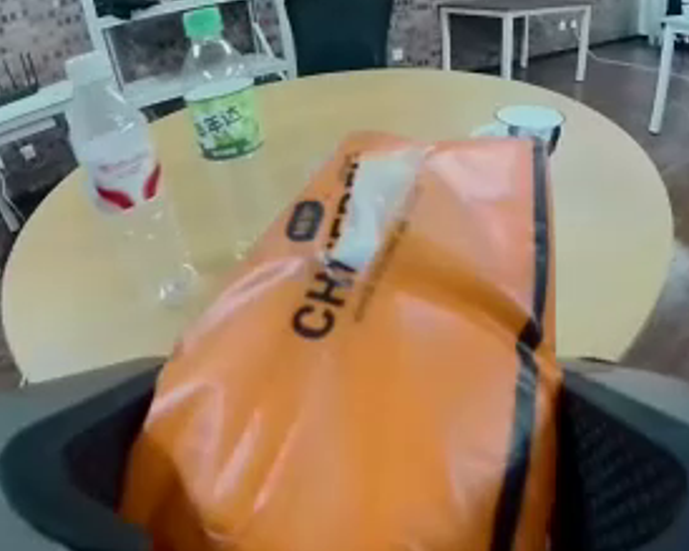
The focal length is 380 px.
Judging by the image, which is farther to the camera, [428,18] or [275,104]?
[428,18]

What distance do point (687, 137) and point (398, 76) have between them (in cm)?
233.4

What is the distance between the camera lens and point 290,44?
1782 mm

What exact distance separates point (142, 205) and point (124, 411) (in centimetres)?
23.7

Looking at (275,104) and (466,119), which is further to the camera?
(275,104)

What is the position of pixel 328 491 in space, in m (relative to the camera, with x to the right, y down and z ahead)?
(-0.004, 0.049, 0.086)

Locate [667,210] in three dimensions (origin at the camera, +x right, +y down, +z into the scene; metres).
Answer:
(0.365, -0.053, 0.350)

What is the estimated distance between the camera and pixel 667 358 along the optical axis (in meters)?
0.957

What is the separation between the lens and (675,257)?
121.4 centimetres

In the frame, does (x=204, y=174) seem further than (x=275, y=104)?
No

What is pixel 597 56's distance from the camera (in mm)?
3381

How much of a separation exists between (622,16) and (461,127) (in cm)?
576.4

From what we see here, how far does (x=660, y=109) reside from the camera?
1828mm

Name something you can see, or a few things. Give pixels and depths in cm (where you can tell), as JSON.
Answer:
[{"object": "cup", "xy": [524, 132]}, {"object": "round table", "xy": [634, 205], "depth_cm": 36.4}, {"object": "red-label bottle", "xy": [116, 164], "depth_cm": 25.3}, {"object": "orange bag", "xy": [355, 396]}, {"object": "green-cap bottle", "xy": [217, 104], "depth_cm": 27.3}]

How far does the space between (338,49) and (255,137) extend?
1455 millimetres

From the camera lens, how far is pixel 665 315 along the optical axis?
1061 millimetres

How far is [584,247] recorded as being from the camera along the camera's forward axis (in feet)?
1.093

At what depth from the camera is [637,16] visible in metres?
3.844
